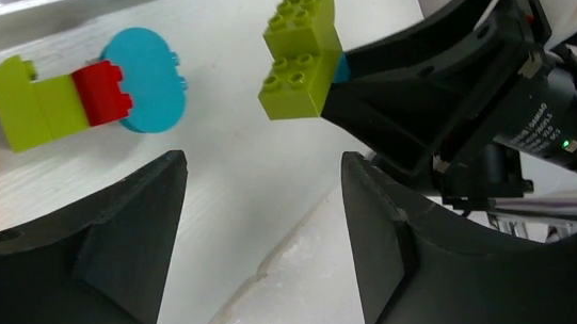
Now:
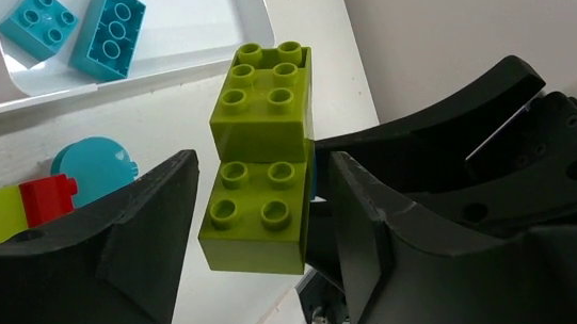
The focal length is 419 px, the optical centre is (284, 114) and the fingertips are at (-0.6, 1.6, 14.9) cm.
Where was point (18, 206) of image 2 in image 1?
[73, 93]
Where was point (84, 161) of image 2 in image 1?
[127, 50]
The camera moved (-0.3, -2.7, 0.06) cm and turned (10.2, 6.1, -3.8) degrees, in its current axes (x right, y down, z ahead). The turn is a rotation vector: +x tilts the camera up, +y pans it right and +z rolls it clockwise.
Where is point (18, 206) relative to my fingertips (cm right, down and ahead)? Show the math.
In image 1: (73, 93)
Lens distortion: small
With the camera's turn undone = (73, 93) rotated by (-10.2, -6.1, 3.8) degrees = (12, 152)
Parallax in y = 152 - 206 = -54 px
Pixels from centre = 152 - 114 = 38 px
Depth = (focal length * move down - pixels from centre * move ahead) / parallax = (419 * (-2.7) - 38 * 0.06) / (-54) = (-1131.3 - 2.28) / (-54) = -1133.58 / (-54) = 21.0 cm
Right of the camera ~ -13.6 cm
Down from the camera ~ 4.6 cm
From the fingertips = (right, down, depth) - fingertips = (-13.6, 4.6, 21.0) - (-0.6, 1.6, 14.9) = (-13.0, 3.0, 6.1) cm
Between the fingers? no
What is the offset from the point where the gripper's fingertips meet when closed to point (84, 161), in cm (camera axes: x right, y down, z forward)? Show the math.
In image 1: (127, 50)
Lens distortion: small
With the camera's turn undone = (127, 50) rotated by (-10.2, -6.1, 3.8) degrees = (79, 112)
Parallax in y = 112 - 161 = -49 px
Pixels from centre = 112 - 114 = -2 px
Depth = (focal length * move down - pixels from centre * move ahead) / parallax = (419 * (-2.7) - (-2) * 0.06) / (-49) = (-1131.3 - (-0.12)) / (-49) = -1131.18 / (-49) = 23.1 cm
Right of the camera = (x - centre x) * depth / focal length = (84 - 284) * 23.1 / 419 = -11.0 cm
Down from the camera = (y - centre y) * depth / focal length = (161 - 114) * 23.1 / 419 = 2.6 cm
From the fingertips = (right, down, depth) - fingertips = (-11.0, 2.6, 23.1) - (-0.6, 1.6, 14.9) = (-10.4, 1.0, 8.2) cm
Between the fingers? no
